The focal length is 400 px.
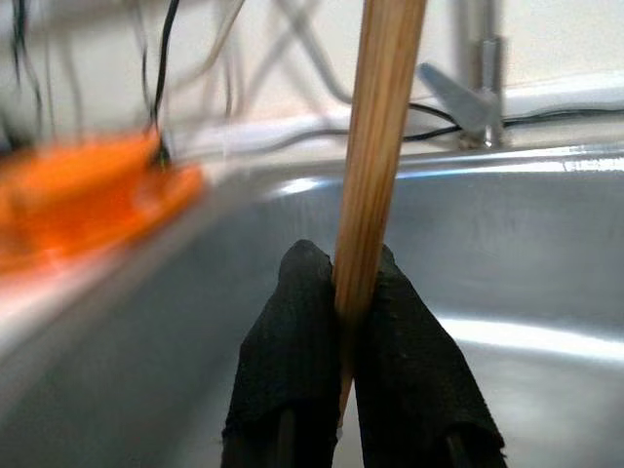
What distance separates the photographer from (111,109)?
523 millimetres

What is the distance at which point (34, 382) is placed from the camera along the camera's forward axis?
8.32 inches

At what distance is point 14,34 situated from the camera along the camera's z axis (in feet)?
1.69

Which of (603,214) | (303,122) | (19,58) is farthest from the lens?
(19,58)

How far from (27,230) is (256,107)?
26.2 cm

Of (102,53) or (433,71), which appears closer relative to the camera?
(433,71)

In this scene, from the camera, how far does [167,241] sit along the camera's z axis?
12.17 inches

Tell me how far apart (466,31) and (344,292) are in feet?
1.19

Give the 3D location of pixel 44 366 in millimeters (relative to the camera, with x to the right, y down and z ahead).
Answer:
(-149, 76, 218)

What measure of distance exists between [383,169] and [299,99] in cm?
39.4

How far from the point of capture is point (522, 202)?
302 millimetres

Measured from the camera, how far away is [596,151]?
0.932ft

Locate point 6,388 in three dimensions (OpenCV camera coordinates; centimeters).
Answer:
(-15.6, 8.1, 20.0)

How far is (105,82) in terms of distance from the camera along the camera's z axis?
0.51m

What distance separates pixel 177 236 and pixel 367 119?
0.28 m

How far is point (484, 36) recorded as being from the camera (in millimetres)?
299

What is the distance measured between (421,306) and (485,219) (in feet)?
0.91

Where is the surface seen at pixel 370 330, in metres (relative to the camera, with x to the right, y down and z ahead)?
(0.010, 0.018, 0.069)

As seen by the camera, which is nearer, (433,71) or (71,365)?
(71,365)

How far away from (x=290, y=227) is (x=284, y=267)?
0.938ft

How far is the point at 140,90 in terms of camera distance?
49.0 centimetres

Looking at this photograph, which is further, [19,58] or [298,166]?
[19,58]

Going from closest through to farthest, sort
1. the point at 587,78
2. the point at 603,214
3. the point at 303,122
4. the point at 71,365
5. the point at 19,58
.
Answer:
the point at 71,365
the point at 603,214
the point at 587,78
the point at 303,122
the point at 19,58
